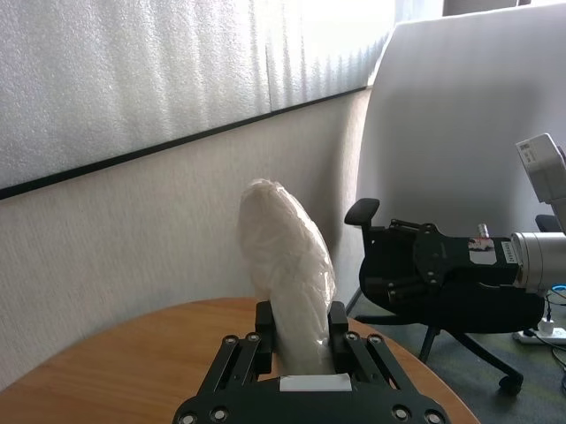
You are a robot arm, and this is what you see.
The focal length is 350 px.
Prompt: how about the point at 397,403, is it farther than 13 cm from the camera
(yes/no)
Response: no

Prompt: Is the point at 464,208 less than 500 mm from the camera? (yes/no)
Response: no

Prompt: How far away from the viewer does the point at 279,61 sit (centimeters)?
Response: 80.7 cm

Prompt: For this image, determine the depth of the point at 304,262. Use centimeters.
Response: 17.0 cm

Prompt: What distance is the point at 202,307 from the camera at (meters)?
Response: 0.559 m

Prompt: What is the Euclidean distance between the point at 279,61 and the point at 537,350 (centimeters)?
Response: 150.2 cm

